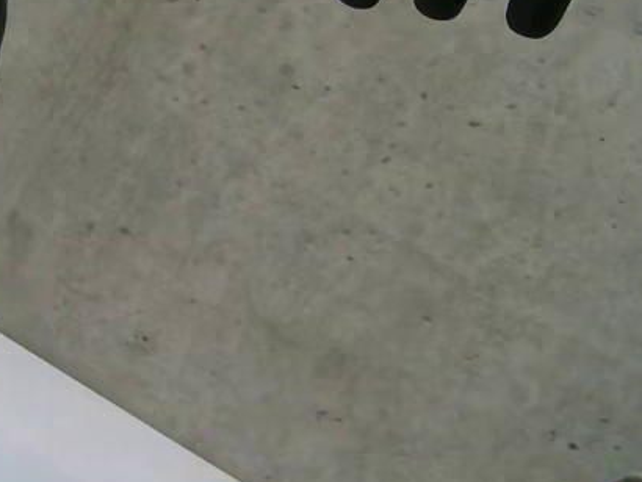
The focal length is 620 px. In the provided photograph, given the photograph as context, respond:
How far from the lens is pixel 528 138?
25.53 inches

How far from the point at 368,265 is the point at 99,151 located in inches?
12.35

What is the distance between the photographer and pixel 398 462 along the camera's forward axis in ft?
2.149

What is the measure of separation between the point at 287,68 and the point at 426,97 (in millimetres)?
147

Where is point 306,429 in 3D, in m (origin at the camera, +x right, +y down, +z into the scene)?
(-0.017, 0.197, 0.654)

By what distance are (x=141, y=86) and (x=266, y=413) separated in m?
0.375

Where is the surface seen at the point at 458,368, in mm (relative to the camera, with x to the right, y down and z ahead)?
(137, 130, 653)

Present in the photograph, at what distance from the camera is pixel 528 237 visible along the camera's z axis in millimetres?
650

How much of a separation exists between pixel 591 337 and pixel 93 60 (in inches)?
23.39

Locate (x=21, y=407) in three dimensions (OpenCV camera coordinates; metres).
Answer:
(-0.268, 0.150, 0.527)

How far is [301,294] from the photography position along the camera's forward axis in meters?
0.651

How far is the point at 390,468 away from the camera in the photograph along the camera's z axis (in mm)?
655

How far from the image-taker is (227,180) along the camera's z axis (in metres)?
0.648

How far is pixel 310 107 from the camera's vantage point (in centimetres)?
64.7

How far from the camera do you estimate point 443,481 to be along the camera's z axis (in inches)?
25.81

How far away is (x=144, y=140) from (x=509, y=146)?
0.380 metres

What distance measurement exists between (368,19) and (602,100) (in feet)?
0.812

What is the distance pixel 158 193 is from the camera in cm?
64.8
